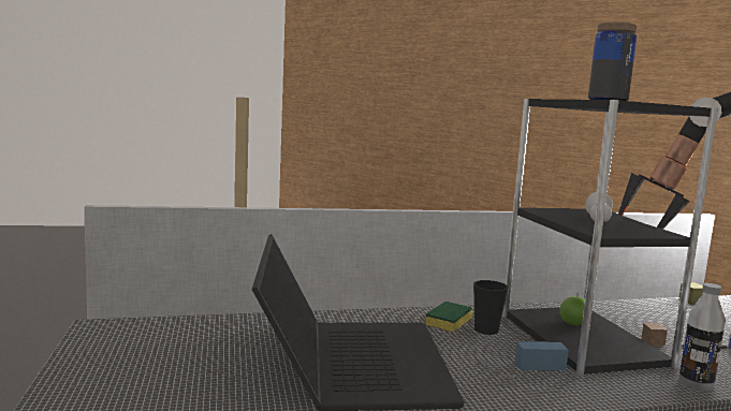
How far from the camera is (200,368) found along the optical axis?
1.036 m

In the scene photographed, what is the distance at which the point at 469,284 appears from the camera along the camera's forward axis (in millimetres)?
1598

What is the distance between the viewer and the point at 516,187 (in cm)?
130.3

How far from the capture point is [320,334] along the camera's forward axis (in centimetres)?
117.7

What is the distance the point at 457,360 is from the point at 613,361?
0.301 m

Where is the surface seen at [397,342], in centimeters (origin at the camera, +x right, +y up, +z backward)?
(6.5, -27.1, -115.0)

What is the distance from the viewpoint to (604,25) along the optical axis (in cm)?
104.4

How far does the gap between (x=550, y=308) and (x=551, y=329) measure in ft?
0.483

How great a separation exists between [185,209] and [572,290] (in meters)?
1.092

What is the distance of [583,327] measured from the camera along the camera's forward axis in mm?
1045

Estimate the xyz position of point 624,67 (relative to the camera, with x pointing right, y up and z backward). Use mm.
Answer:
(472, 253, -1037)

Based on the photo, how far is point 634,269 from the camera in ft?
5.626

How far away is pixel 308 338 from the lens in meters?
1.055

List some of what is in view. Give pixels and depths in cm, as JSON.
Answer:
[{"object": "block", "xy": [541, 355], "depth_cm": 107.1}, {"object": "sponge", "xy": [449, 316], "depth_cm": 126.8}]
